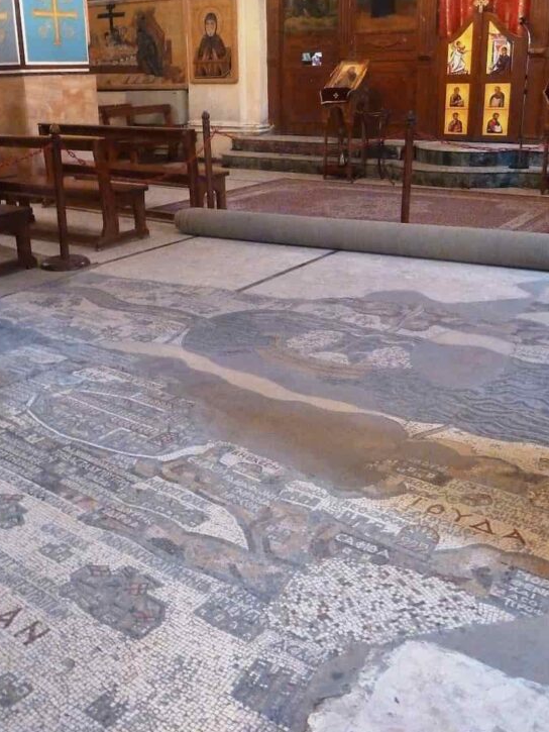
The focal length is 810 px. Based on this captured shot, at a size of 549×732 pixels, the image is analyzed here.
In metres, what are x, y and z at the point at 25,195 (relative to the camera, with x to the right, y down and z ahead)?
(-2.23, -1.53, 7.10)

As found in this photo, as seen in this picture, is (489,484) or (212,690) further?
(489,484)

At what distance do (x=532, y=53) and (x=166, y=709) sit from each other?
35.4 ft

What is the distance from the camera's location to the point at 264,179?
1141 centimetres

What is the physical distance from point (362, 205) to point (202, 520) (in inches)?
267

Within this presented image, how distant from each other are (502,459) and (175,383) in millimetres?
1654

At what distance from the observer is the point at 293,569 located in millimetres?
2623

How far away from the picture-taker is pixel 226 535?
280 cm

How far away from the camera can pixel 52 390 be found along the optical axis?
4.04m

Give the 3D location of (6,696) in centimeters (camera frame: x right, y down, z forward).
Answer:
(-69, 84, 210)

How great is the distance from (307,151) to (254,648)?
10678 millimetres

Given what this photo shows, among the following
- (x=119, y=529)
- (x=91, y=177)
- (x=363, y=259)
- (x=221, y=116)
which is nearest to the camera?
(x=119, y=529)

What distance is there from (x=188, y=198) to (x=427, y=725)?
28.0 feet

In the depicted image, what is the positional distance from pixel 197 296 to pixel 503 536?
3.33 metres

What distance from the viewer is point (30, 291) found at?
584 centimetres

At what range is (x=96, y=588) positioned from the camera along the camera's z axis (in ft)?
8.30

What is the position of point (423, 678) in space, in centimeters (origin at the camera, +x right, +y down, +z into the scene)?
(38, 81, 217)

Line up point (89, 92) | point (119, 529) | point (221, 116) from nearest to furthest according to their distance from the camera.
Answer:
1. point (119, 529)
2. point (89, 92)
3. point (221, 116)

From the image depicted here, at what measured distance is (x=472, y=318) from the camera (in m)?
5.06

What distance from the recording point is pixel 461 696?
2.10 m

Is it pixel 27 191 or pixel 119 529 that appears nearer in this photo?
pixel 119 529

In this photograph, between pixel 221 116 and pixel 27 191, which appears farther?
pixel 221 116

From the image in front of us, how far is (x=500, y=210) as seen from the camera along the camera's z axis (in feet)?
28.6
